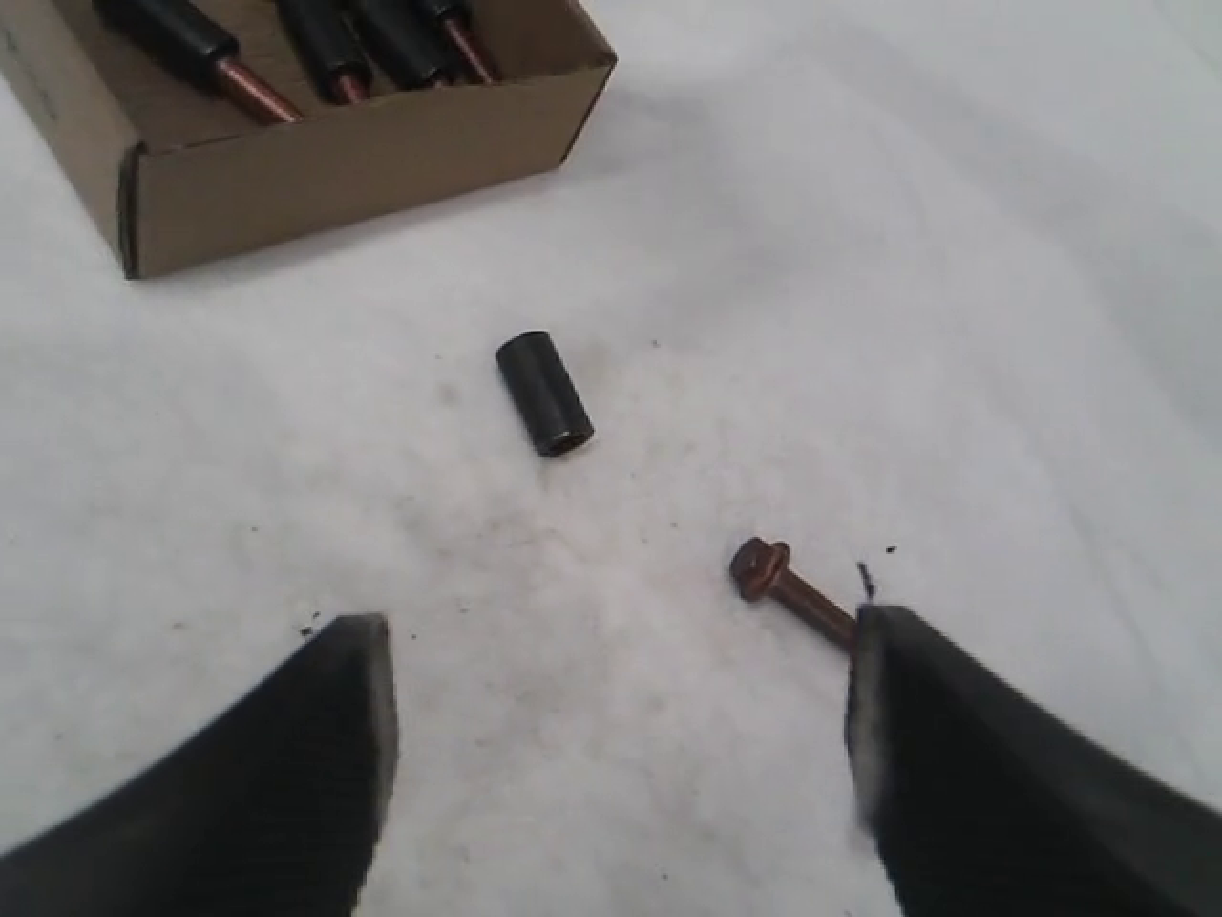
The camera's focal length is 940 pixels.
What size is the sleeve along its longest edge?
3.8 cm.
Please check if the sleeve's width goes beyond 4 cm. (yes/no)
No.
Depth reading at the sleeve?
27.2 cm.
